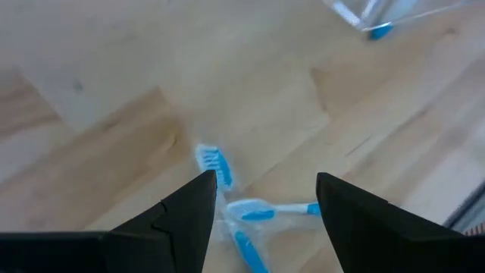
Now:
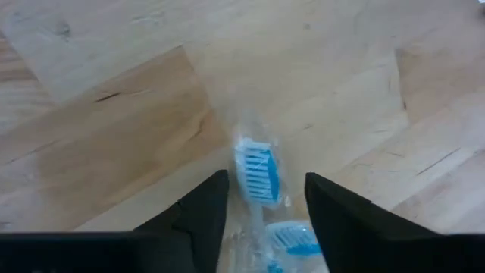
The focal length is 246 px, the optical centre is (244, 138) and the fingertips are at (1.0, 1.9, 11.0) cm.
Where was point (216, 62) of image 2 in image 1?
[182, 94]
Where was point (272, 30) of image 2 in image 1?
[219, 67]
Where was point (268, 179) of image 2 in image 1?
[220, 170]
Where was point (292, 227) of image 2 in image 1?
[247, 202]
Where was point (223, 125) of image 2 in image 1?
[190, 137]
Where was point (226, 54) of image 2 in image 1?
[189, 87]
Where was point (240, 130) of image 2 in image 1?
[201, 139]
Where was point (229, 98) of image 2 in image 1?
[193, 117]
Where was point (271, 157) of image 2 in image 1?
[221, 155]
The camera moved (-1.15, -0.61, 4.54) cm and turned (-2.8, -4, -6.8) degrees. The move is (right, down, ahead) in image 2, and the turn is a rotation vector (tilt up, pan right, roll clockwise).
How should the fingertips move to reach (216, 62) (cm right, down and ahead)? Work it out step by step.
In image 1: (182, 94)
Lens distortion: small
Corrected for the turn = (182, 94) rotated by (2.8, 4, 6.8) degrees = (206, 76)
Shift in y = 76 − 62 = 14 px
Pixels from centre = 76 − 138 = -62 px
Depth = (focal length × move down − pixels from centre × move ahead) / shift = (246 × (-0.61) − (-62) × 4.54) / 14 = (-150.06 − (-281.48)) / 14 = 131.42 / 14 = 9.4 cm
Right of the camera = (x − centre x) × depth / focal length = (216 − 244) × 9.4 / 246 = -1.1 cm
Down from the camera = (y − centre y) × depth / focal length = (62 − 138) × 9.4 / 246 = -2.9 cm
Offset = (right, down, depth) − fingertips = (-1.1, -2.9, 9.4) − (1.0, 1.9, 11.0) = (-2.1, -4.8, -1.6) cm
Would the fingertips close on that exact spot? no
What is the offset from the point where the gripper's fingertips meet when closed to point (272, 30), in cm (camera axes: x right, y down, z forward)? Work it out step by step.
In image 1: (219, 67)
Lens distortion: small
Corrected for the turn = (219, 67) rotated by (2.8, 4, 6.8) degrees = (245, 53)
Shift in x = 245 − 272 = -27 px
Pixels from centre = 245 − 244 = 1 px
Depth = (focal length × move right − pixels from centre × move ahead) / shift = (246 × (-1.15) − 1 × 4.54) / (-27) = (-282.9 − 4.54) / (-27) = -287.44 / (-27) = 10.6 cm
Right of the camera = (x − centre x) × depth / focal length = (272 − 244) × 10.6 / 246 = 1.2 cm
Down from the camera = (y − centre y) × depth / focal length = (30 − 138) × 10.6 / 246 = -4.7 cm
Offset = (right, down, depth) − fingertips = (1.2, -4.7, 10.6) − (1.0, 1.9, 11.0) = (0.2, -6.6, -0.4) cm
Would the fingertips close on that exact spot? no
